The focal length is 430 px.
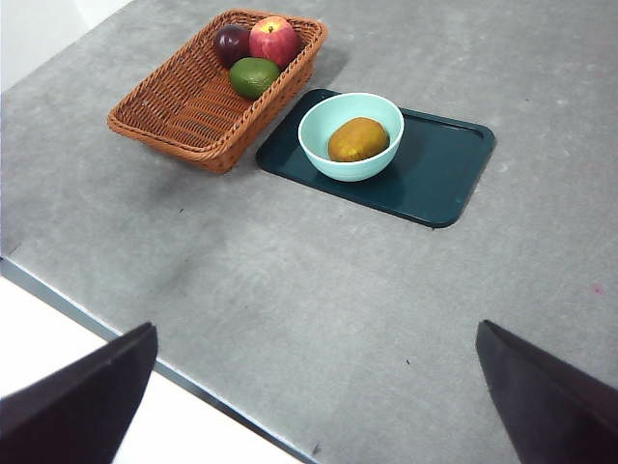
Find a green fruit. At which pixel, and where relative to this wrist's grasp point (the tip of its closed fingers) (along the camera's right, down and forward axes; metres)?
[253, 76], offset (-0.086, -0.236, 0.461)

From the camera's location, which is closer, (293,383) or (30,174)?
(293,383)

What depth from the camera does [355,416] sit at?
1.209 feet

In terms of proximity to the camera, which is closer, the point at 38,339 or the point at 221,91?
the point at 38,339

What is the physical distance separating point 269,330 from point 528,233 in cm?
27.9

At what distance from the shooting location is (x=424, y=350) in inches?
15.46

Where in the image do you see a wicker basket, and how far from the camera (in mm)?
(194, 107), 636 mm

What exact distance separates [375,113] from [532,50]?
274 millimetres

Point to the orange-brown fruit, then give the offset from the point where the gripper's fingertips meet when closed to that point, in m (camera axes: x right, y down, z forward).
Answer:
[357,140], offset (0.046, -0.133, 0.375)

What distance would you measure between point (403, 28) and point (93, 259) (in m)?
0.564

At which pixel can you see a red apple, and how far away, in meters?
(275,40), 0.595 meters

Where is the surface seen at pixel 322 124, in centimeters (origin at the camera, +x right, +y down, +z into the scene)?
(0.6, -12.9, 52.8)

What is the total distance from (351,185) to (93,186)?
0.347 meters

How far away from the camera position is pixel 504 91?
1.893 ft

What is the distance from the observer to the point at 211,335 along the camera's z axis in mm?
430

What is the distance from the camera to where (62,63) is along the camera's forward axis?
31.04 inches

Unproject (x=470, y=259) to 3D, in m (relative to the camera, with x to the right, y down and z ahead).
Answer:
(0.155, 0.029, 0.439)

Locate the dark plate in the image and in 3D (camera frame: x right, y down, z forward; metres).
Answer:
[436,174], at (0.140, -0.065, 0.506)

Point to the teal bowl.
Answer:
[348, 171]

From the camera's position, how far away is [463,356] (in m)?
0.385

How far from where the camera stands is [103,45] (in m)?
0.803

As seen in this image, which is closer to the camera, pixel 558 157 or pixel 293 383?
pixel 293 383

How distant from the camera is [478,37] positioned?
2.143 ft
